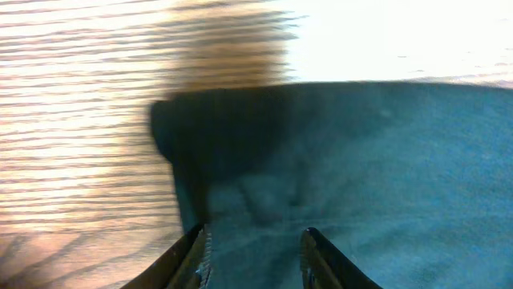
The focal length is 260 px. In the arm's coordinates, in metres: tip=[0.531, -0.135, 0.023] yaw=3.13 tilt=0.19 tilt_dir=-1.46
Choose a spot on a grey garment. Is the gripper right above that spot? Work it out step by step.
Grey garment: pixel (373, 161)
Spot straight below the gripper: (256, 205)
Gap right in the image ≈ 0.050 m
Gap up in the image ≈ 0.022 m
Image right, in the arm's axes = (cos(yaw), sin(yaw)) = (cos(3.13), sin(3.13)) = (-1.000, 0.012)
Image up, in the arm's axes = (-sin(yaw), cos(yaw)) = (-0.012, -1.000)
Move = gap right · image right + gap up · image up = 0.050 · (-1.000, 0.012) + 0.022 · (-0.012, -1.000) = (-0.050, -0.021) m
New position = tip + move = (0.531, -0.135) + (-0.050, -0.021) = (0.481, -0.156) m
Length of the move = √((-0.050)² + (-0.021)²) = 0.054 m
Lined up (within 0.02 m)? 0.054 ≥ 0.02, so no
